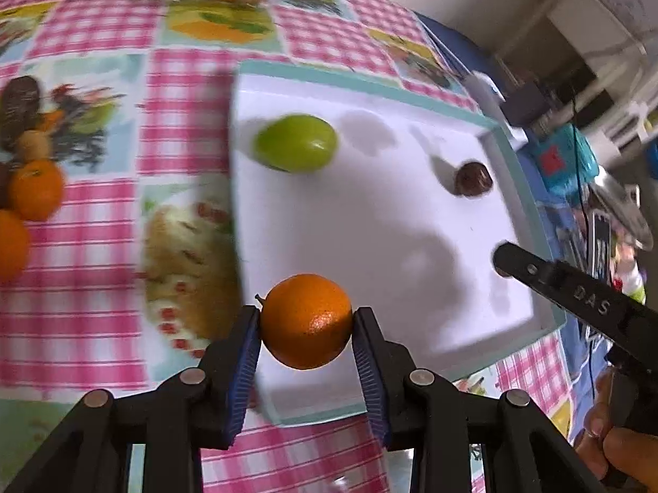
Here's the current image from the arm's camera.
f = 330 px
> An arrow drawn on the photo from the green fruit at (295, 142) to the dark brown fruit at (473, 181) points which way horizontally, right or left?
Right.
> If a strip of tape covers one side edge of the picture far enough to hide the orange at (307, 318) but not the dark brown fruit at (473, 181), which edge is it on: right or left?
Left.
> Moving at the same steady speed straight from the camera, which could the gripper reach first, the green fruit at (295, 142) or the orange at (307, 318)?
The orange.
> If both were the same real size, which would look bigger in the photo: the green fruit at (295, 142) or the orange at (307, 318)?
The orange.
